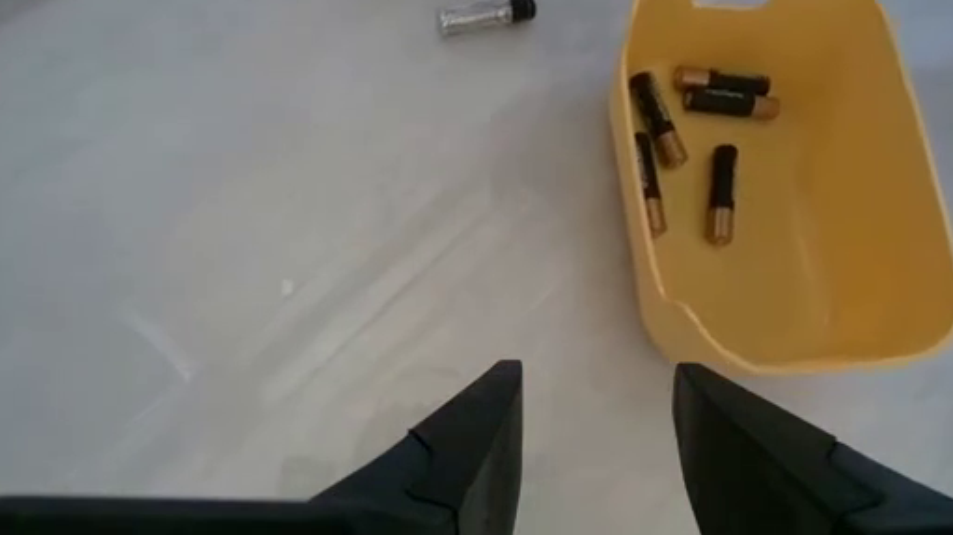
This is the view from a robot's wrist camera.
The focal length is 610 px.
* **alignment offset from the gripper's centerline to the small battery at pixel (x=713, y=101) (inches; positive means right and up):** +2.8, +1.6
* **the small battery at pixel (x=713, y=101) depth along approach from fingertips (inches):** 7.0
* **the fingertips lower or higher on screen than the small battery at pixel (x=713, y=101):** lower
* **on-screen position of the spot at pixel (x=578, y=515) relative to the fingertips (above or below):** below
